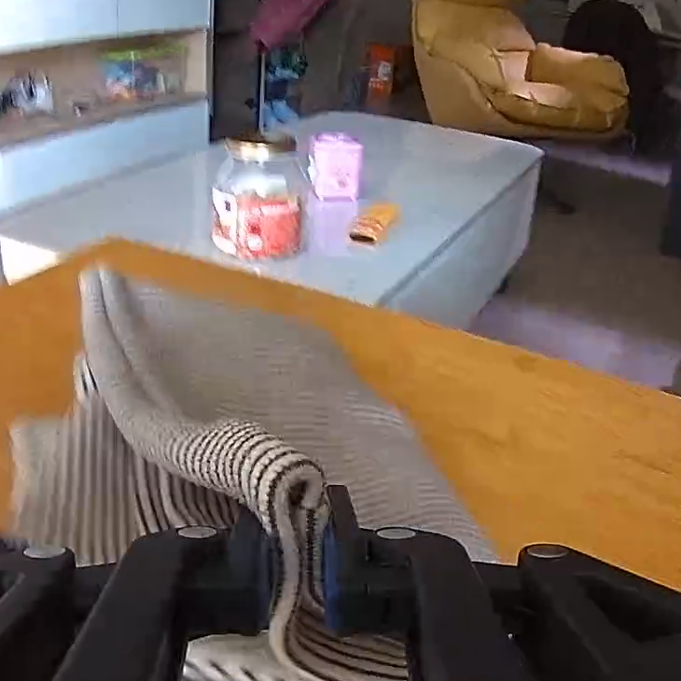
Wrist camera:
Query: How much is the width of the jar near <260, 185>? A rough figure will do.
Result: about 11 centimeters
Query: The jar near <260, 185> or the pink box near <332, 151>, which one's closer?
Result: the jar
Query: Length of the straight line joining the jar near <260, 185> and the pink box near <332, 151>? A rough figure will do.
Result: about 27 centimeters
